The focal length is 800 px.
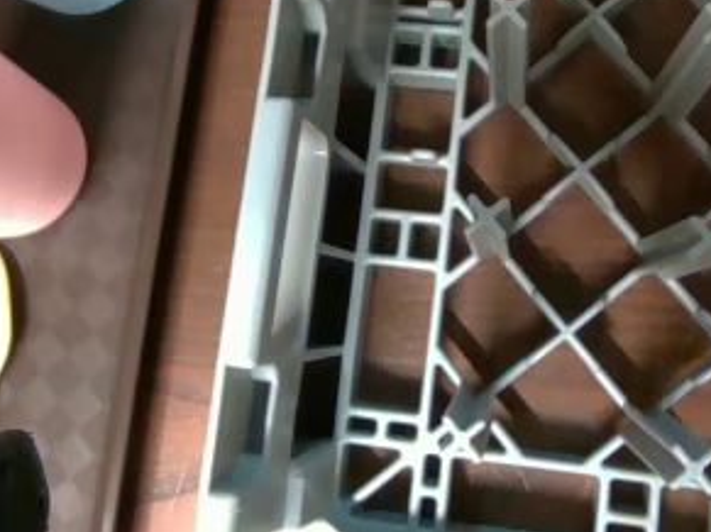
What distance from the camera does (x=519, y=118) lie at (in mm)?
281

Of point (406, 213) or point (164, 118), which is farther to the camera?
point (164, 118)

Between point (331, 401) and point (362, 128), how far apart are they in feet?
0.314

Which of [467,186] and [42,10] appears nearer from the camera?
[467,186]

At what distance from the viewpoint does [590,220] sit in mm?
276

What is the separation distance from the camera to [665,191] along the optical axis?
27.0 cm

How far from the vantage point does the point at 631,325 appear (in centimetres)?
27.2

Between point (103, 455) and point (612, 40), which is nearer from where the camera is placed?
point (612, 40)

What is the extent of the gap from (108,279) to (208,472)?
0.443 ft

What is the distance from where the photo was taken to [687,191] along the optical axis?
0.269 metres

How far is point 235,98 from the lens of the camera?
0.990 feet

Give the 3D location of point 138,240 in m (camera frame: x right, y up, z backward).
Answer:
(-0.080, 0.010, -0.303)

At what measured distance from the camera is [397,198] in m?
0.282

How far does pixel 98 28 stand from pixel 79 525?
186 mm

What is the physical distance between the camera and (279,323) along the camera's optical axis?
208 millimetres

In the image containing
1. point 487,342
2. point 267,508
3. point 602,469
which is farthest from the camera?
point 487,342

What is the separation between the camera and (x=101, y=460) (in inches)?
11.81

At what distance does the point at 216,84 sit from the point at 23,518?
22.9 centimetres

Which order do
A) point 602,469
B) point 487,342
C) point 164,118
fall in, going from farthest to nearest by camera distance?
1. point 164,118
2. point 487,342
3. point 602,469

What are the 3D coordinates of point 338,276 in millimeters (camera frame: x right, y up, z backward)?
(-5, -3, -282)

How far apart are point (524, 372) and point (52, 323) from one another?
175 millimetres

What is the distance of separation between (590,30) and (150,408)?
0.681 ft

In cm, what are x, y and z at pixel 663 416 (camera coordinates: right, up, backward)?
(10.3, -5.0, -26.0)
